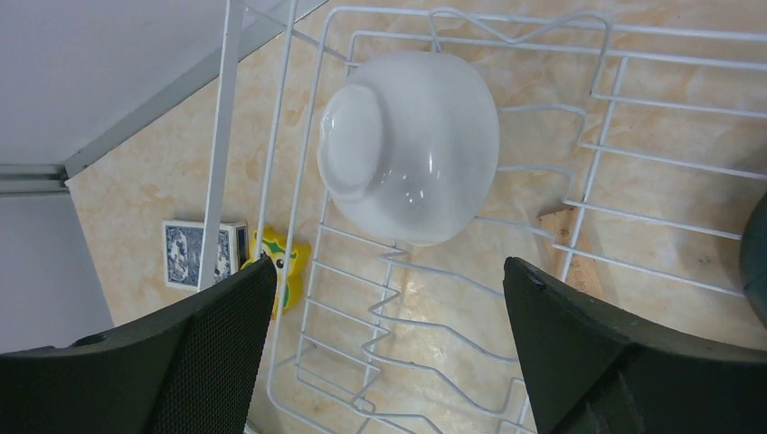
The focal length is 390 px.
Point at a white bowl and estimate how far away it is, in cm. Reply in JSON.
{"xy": [408, 130], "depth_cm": 17.8}
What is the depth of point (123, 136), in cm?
41.7
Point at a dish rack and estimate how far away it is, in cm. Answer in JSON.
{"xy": [365, 362], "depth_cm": 32.0}
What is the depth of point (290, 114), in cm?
32.2
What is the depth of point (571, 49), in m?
0.24
